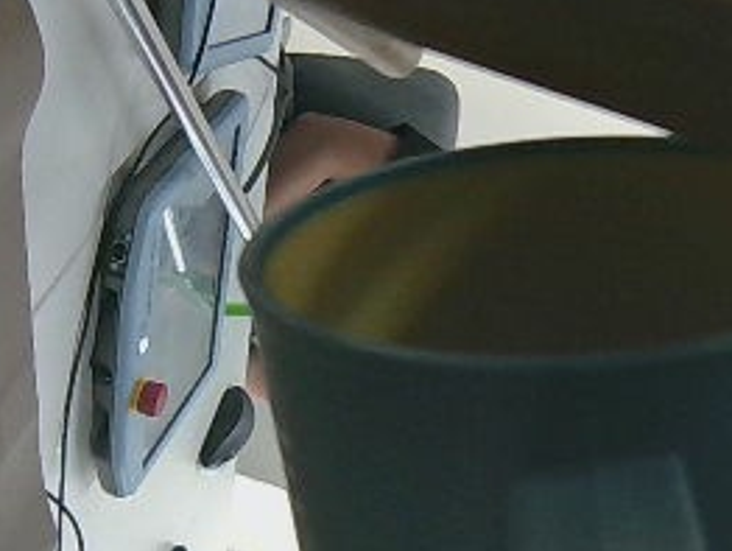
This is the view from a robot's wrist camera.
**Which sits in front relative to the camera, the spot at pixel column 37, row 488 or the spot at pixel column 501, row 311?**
the spot at pixel column 501, row 311

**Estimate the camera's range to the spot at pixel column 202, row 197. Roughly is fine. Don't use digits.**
one hundred seven centimetres

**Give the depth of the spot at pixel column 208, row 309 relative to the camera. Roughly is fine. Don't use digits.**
one hundred eighteen centimetres

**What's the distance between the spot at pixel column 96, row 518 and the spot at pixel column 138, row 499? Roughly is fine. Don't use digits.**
twelve centimetres

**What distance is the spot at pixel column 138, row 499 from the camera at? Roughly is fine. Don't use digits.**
one hundred twenty-six centimetres

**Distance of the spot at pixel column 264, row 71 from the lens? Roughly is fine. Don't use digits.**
one hundred twenty-four centimetres

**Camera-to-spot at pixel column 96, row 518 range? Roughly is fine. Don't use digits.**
one hundred fourteen centimetres

